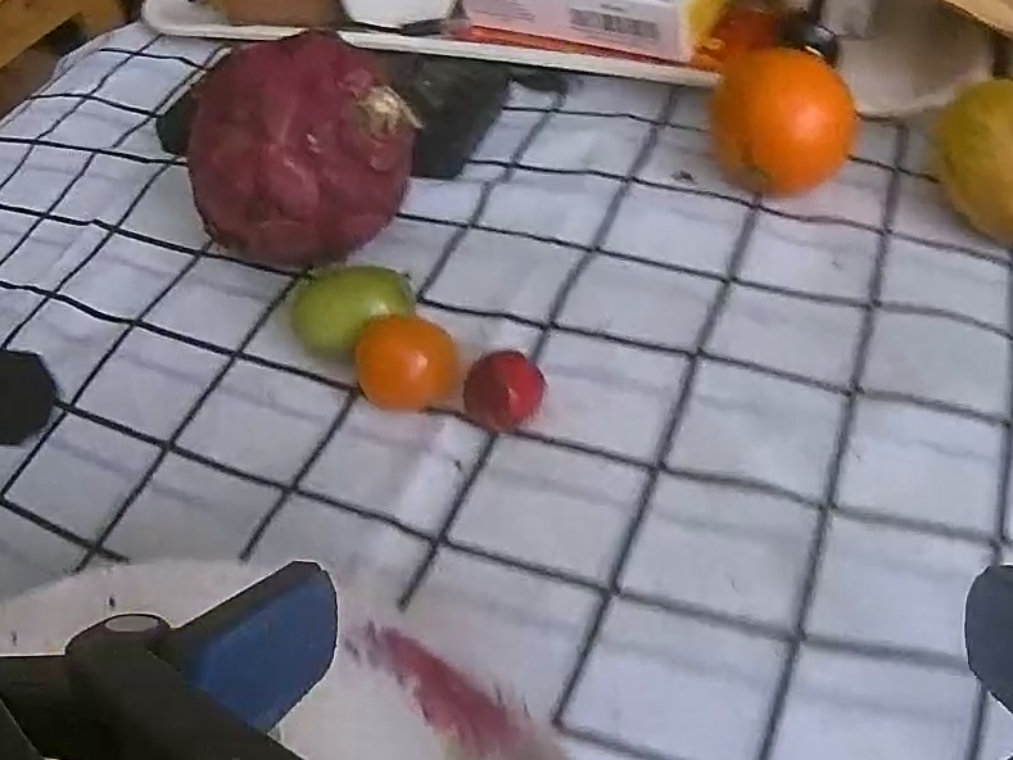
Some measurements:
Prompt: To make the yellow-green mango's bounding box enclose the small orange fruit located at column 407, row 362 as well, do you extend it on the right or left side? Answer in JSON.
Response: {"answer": "left"}

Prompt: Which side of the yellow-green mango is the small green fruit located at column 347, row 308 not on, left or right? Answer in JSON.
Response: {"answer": "right"}

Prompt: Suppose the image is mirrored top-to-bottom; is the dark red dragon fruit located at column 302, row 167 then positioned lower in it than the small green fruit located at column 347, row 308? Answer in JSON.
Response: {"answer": "yes"}

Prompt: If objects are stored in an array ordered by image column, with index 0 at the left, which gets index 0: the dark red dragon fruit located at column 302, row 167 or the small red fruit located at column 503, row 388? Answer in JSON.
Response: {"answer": "the dark red dragon fruit"}

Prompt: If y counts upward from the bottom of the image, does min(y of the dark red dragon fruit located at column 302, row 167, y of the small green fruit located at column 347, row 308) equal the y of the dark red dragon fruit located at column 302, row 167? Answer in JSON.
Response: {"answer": "no"}

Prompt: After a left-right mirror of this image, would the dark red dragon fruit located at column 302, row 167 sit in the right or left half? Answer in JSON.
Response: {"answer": "right"}

